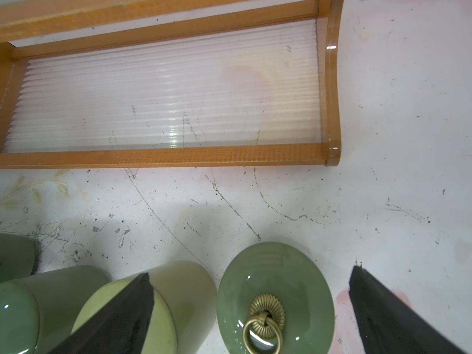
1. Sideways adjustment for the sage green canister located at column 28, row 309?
Roughly 176 mm to the left for the sage green canister located at column 28, row 309.
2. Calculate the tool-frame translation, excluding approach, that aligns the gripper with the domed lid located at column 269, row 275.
The sideways and vertical offset from the gripper's axis to the domed lid located at column 269, row 275 is 13 mm to the right and 37 mm down.
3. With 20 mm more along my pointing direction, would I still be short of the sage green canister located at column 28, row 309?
yep
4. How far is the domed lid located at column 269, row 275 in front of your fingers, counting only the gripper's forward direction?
32 mm along the approach axis.
